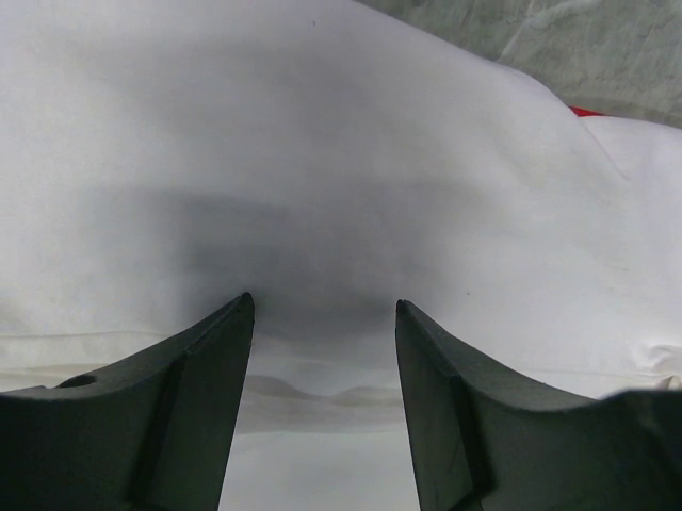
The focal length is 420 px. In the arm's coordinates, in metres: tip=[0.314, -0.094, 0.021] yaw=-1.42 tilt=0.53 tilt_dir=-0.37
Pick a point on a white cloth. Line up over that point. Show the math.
White cloth: at (309, 154)
Spot straight below the gripper: (314, 290)
Offset right in the image ~ 0.000 m
Offset up in the image ~ 0.052 m
Image right, in the arm's axes = (cos(yaw), sin(yaw)) = (cos(-1.42), sin(-1.42)) = (0.150, -0.989)
Image up, in the arm's axes = (-sin(yaw), cos(yaw)) = (0.989, 0.150)
Move = offset right * image right + offset up * image up = 0.000 * (0.150, -0.989) + 0.052 * (0.989, 0.150) = (0.051, 0.008) m
Target = tip + move = (0.314, -0.094) + (0.051, 0.008) = (0.365, -0.086) m
Length of the move = sqrt(0.051**2 + 0.008**2) = 0.052 m
Lined up already (within 0.02 m)? 0.052 >= 0.02, so no
